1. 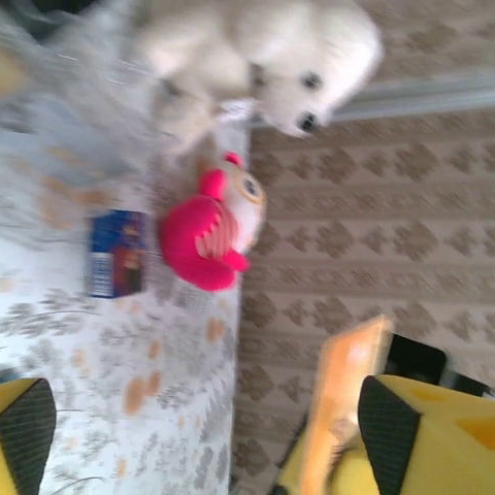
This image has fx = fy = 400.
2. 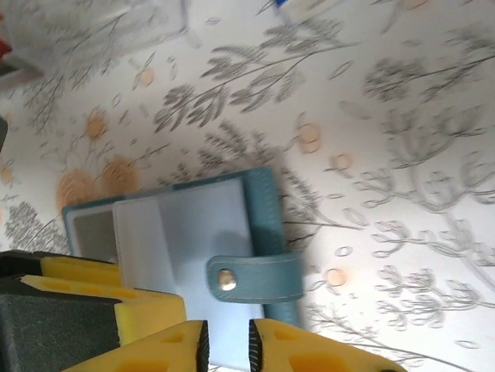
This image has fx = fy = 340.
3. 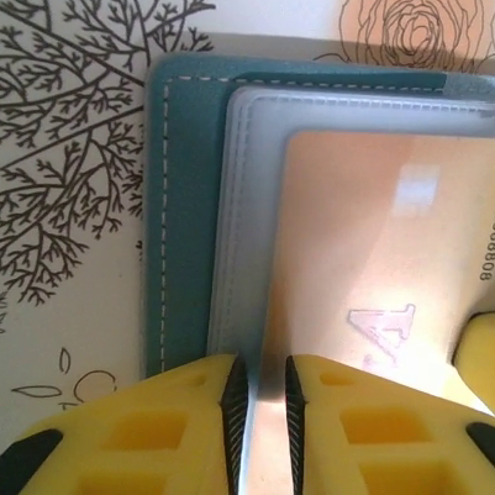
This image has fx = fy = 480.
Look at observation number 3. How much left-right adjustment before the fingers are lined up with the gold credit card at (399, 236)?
Right by 2.6 centimetres
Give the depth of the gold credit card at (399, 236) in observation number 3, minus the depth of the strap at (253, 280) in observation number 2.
-5.6 centimetres
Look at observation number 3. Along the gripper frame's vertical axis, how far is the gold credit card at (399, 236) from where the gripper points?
Up by 2.6 centimetres
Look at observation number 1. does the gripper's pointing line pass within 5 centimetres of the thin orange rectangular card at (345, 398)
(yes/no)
No
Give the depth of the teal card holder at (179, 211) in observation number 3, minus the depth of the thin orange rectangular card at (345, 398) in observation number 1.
-6.6 centimetres
